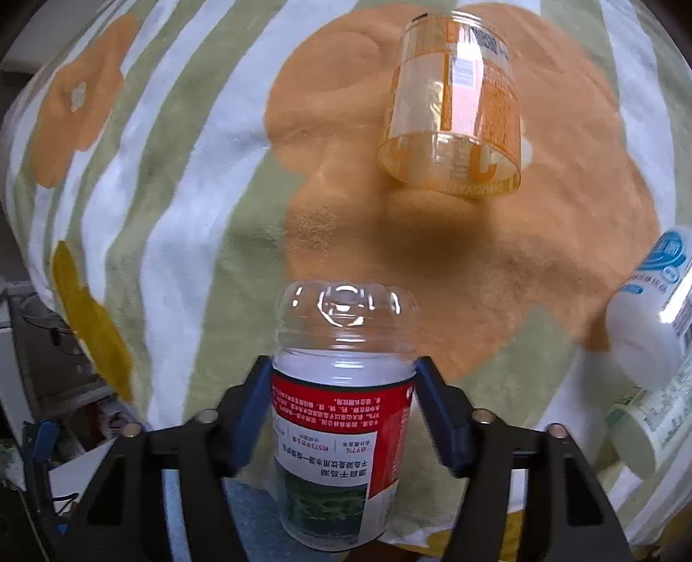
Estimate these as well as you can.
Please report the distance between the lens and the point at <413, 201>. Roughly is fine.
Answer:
11 cm.
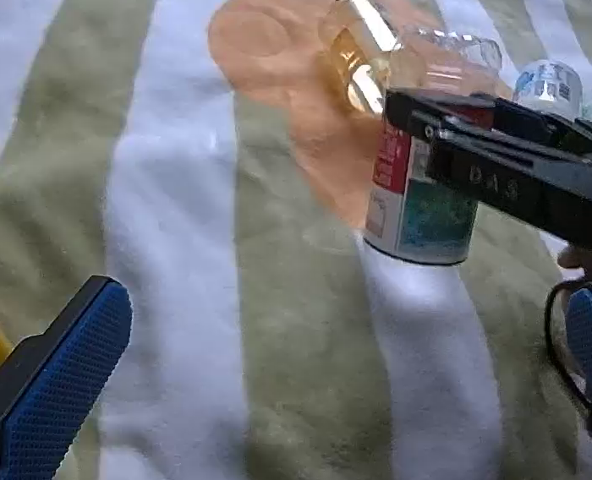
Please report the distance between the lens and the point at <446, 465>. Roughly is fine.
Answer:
25 cm.
